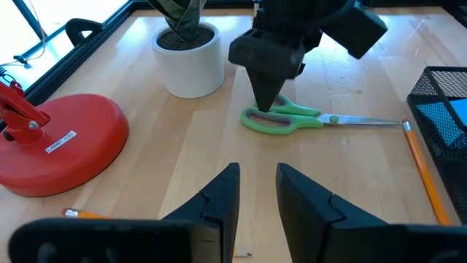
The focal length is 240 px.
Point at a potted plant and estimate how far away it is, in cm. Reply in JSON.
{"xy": [187, 41], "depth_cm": 32.3}
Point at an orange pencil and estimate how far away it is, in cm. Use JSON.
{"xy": [436, 204], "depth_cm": 22.6}
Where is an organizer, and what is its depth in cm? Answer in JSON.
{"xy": [436, 98], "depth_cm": 26.0}
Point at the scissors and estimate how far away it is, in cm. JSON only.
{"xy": [292, 115], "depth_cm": 30.6}
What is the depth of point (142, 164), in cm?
27.7
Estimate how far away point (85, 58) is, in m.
0.437
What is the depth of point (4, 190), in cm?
26.1
